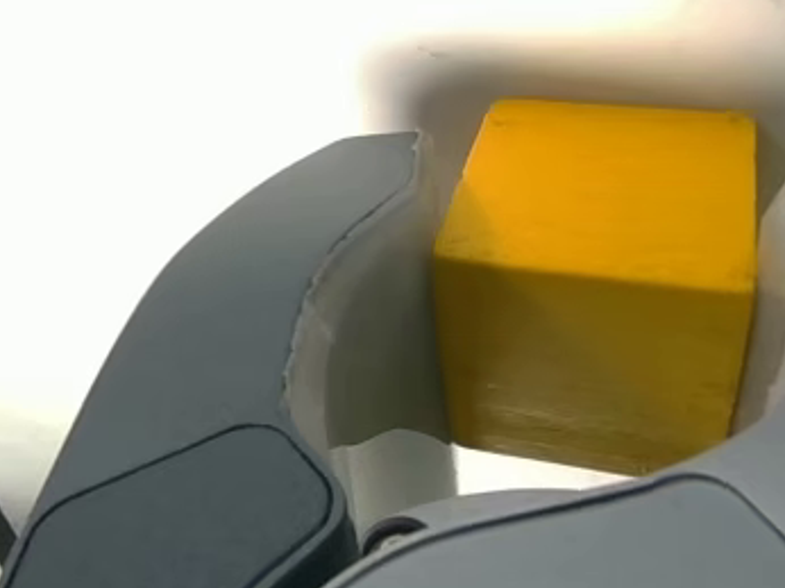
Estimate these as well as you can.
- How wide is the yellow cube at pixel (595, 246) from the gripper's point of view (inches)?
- 1.5 in.
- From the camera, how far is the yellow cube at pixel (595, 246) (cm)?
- 10.9 cm.
